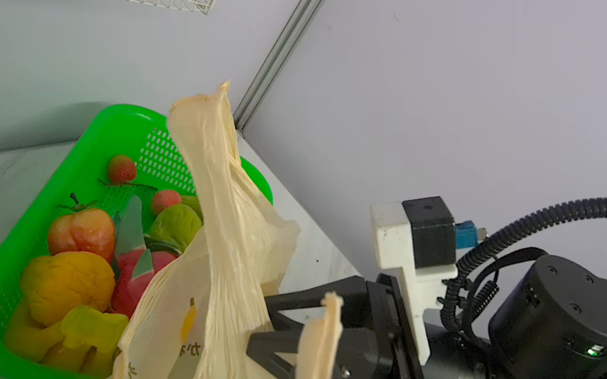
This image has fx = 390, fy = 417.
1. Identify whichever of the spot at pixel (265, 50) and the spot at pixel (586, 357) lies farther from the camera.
spot at pixel (265, 50)
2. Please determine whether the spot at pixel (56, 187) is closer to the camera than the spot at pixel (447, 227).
no
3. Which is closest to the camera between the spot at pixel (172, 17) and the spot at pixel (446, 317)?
spot at pixel (446, 317)
